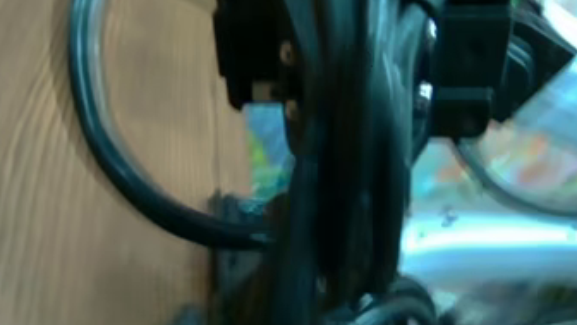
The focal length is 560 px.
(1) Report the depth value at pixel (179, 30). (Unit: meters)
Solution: 0.785 m.
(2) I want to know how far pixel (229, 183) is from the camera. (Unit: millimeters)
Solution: 630 mm.
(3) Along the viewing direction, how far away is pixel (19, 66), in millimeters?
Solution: 558 mm.
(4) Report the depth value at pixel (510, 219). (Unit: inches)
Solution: 16.0 in.
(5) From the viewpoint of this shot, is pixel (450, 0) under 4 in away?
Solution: No.
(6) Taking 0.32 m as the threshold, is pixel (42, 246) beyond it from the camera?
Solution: Yes.
